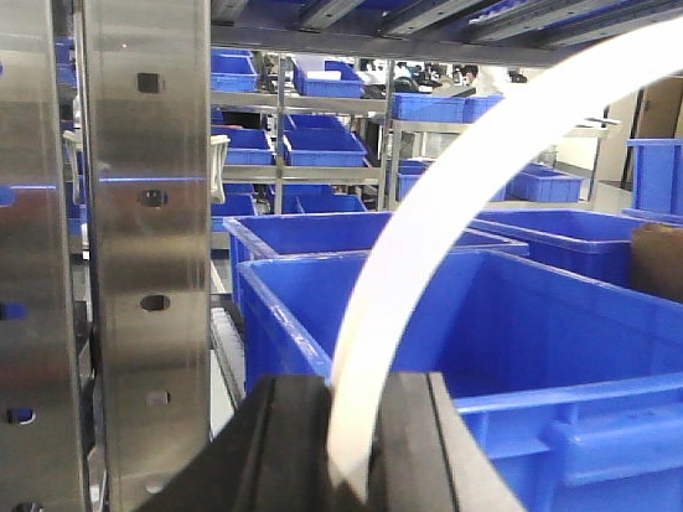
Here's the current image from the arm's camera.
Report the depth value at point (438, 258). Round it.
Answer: 0.09 m
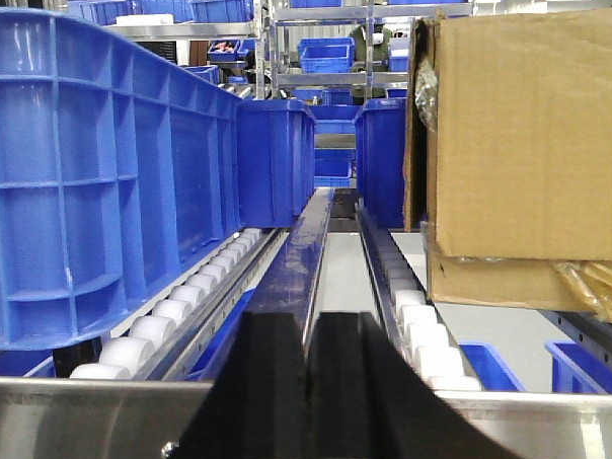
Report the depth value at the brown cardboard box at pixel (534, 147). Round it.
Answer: 0.31 m
